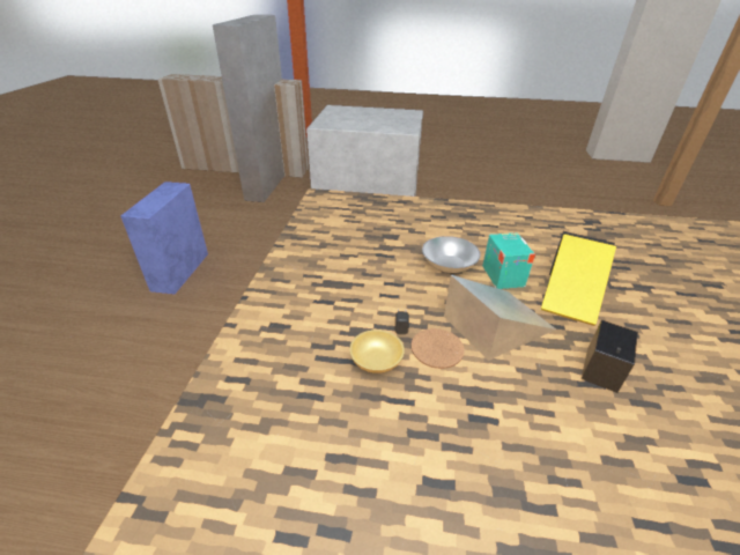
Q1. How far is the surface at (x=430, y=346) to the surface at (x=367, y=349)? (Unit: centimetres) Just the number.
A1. 10.7

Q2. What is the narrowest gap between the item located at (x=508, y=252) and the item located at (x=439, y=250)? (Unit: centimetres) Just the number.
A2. 1.0

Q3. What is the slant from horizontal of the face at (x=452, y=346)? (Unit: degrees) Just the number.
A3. 0

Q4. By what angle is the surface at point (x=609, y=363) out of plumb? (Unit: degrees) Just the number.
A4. 0

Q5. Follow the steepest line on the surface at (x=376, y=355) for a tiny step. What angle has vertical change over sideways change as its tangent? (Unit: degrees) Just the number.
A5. 0

